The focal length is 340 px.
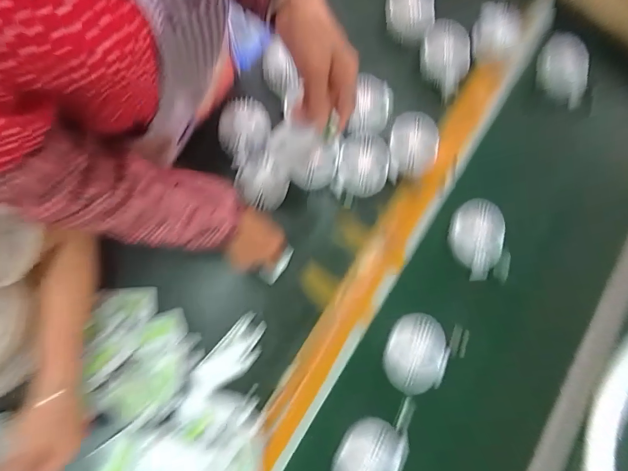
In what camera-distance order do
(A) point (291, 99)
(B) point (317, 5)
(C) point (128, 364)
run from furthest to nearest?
(A) point (291, 99) > (C) point (128, 364) > (B) point (317, 5)

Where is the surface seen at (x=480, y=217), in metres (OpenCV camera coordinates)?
(0.293, -0.031, 0.589)

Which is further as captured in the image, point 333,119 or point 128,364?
point 128,364

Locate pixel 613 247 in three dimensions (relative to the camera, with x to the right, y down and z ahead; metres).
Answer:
(0.644, 0.025, 0.721)

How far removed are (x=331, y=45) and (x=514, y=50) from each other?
60.5 centimetres

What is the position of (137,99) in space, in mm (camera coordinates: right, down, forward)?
(-162, -125, 308)

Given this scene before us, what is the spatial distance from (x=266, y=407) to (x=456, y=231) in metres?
0.433

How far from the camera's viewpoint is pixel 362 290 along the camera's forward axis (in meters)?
0.584

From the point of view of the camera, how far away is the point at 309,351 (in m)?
0.562

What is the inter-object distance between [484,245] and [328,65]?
1.406 feet

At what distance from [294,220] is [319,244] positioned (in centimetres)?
6.4

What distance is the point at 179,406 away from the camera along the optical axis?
49.7cm

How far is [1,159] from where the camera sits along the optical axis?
8.93 inches

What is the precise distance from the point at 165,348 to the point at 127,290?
0.108m

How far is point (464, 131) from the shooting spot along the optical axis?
636 millimetres

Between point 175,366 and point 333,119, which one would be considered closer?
point 333,119

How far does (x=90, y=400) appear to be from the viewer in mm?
481

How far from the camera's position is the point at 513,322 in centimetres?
70.5

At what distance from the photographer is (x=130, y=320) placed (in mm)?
514

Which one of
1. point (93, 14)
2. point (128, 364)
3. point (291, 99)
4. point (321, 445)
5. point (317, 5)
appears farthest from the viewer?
point (321, 445)

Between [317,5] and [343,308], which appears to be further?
[343,308]

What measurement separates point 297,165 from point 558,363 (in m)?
0.599

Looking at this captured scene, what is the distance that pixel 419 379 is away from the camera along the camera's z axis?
0.538 m
